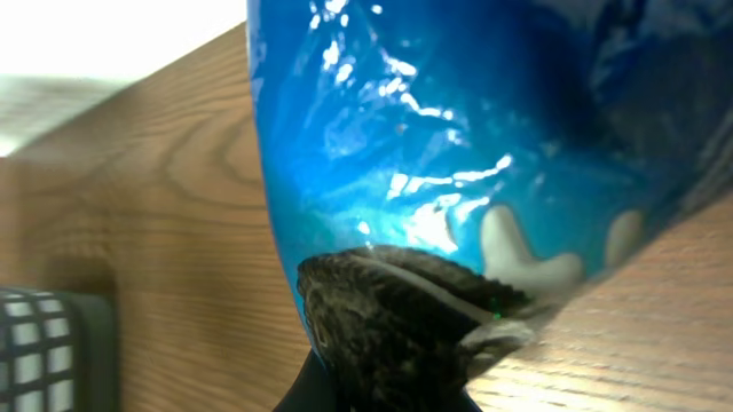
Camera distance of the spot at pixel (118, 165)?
0.389 meters from the camera.

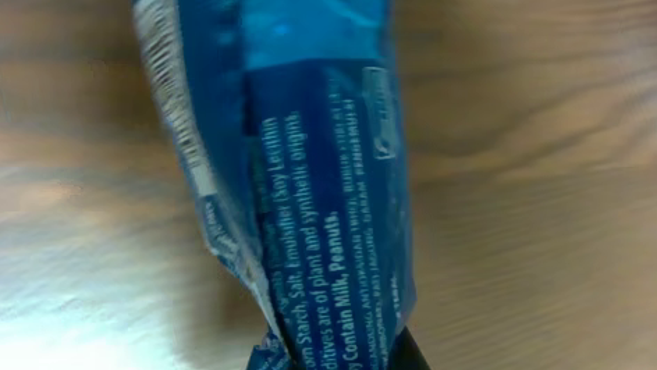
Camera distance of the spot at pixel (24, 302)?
0.144 meters from the camera.

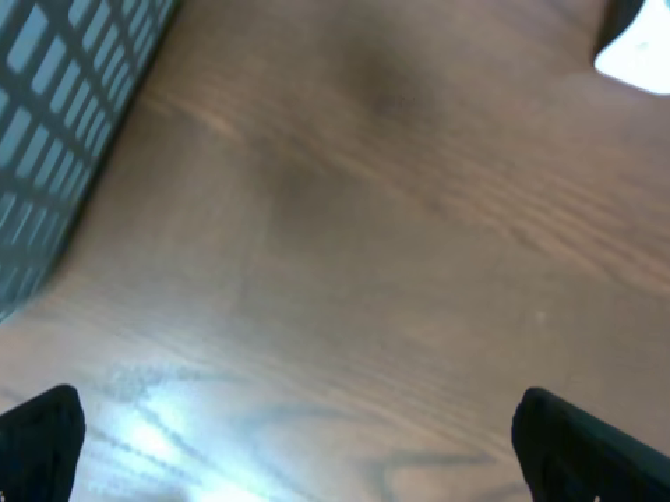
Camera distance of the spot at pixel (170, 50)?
0.365 meters from the camera.

